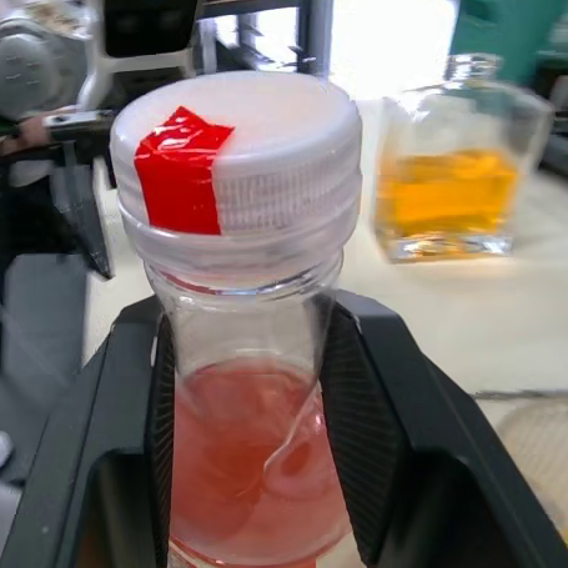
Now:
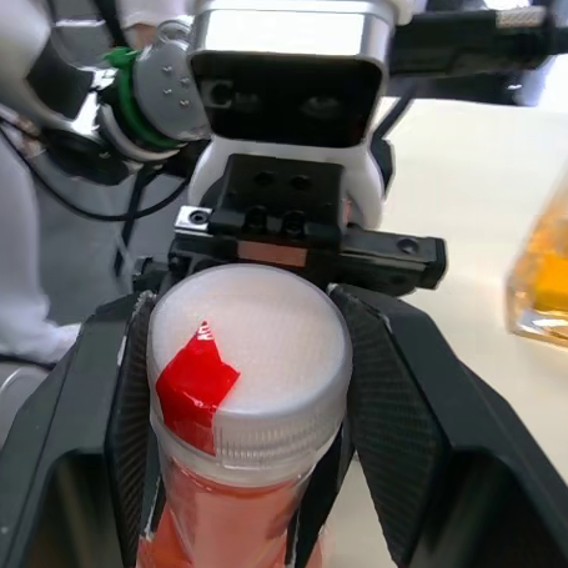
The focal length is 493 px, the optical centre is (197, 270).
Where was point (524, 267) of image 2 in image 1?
[382, 210]
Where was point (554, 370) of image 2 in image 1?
[434, 281]
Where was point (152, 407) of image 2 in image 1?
on the gripper
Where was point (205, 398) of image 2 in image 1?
moved
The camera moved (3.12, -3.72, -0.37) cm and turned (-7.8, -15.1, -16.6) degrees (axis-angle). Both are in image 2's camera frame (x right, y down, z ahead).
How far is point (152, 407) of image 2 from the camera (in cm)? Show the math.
Match in image 1: it moves with the camera, so can't triangulate
Depth by eye ~ 8.5 cm
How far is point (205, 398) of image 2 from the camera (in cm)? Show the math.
Match in image 1: it moved, so can't triangulate
Depth by eye ~ 7.4 cm
